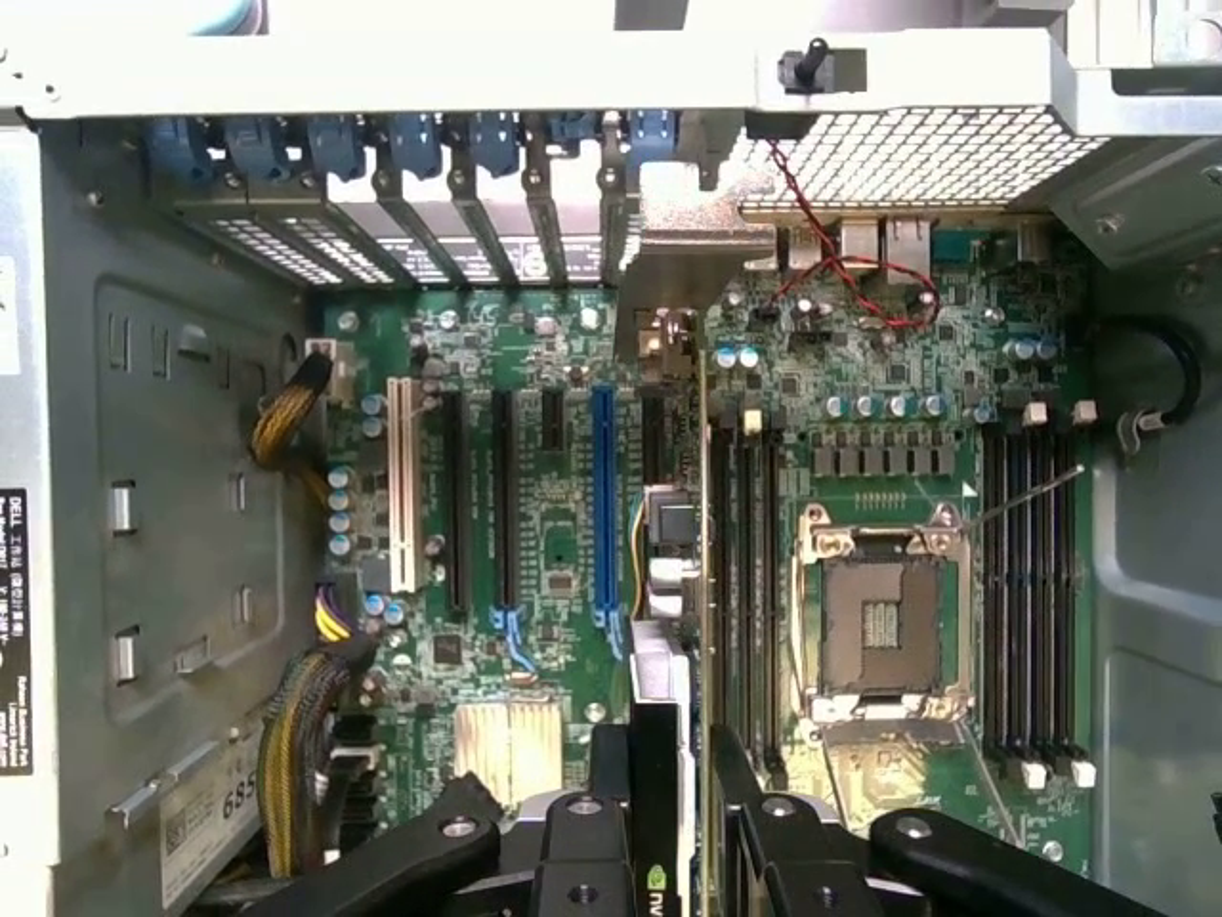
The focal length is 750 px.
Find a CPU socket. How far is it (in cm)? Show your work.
Position in the image: (879, 612)
Endpoints: (883, 524), (890, 718)
Span in pixels = sqrt((890 - 883)^2 + (718 - 524)^2) = 194 px
Real span ≈ 8.1 cm
Distance from the camera = focal length * real span / span in pixels = 750 * 8.1 / 194 = 31.3 cm
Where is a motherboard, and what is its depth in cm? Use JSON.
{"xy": [545, 575], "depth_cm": 31.5}
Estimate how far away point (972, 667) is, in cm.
31.6
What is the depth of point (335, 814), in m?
0.283
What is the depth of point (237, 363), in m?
0.255
